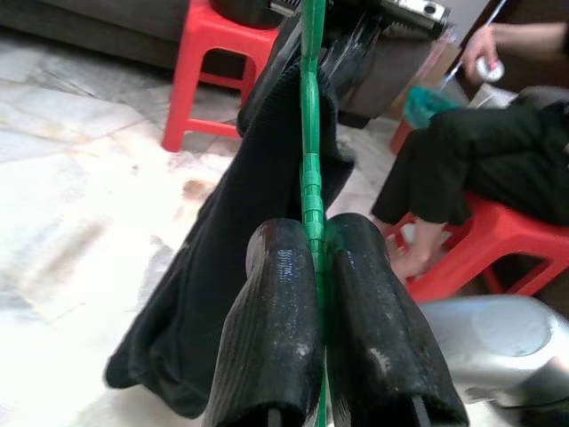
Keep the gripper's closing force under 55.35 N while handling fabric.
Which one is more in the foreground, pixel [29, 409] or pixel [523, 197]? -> pixel [29, 409]
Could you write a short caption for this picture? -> A gripper hovers over a pale tiled floor beside dark fabric and red plastic stools.
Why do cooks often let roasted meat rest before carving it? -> Resting helps the meat hold on to more of its juices when it's cut.
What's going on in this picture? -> A gripper with two dark fingers and a green strip between them points toward a piece of black fabric above a marble-look floor, with red stools and a seated person in dark trousers nearby.
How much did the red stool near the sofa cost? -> Can't tell from the photo.
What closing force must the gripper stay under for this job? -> 55.35 N
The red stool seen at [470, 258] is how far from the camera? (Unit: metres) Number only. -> 1.008
